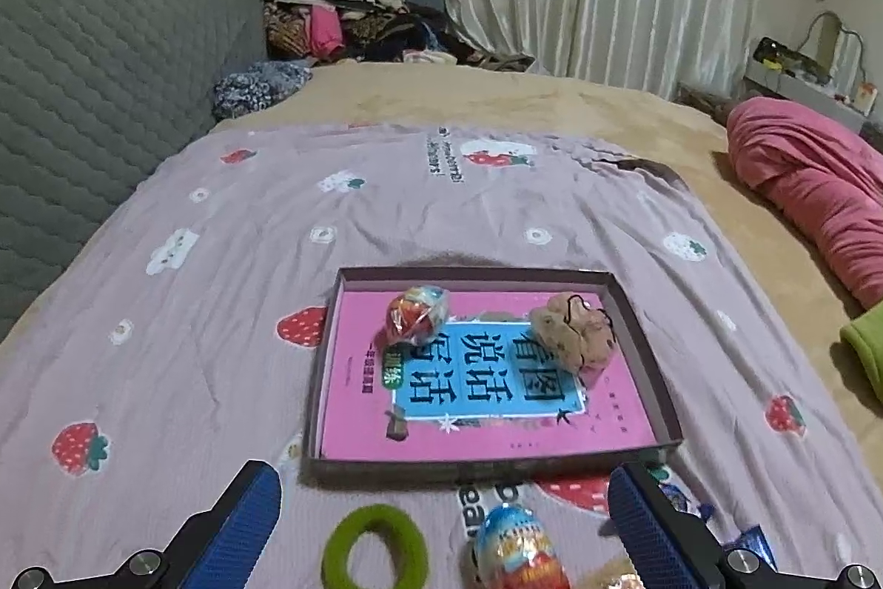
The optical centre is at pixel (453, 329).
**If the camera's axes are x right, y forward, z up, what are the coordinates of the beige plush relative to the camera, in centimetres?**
(11.3, 41.1, 0.6)

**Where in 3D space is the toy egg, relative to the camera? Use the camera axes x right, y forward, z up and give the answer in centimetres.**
(-2.9, 41.0, 2.6)

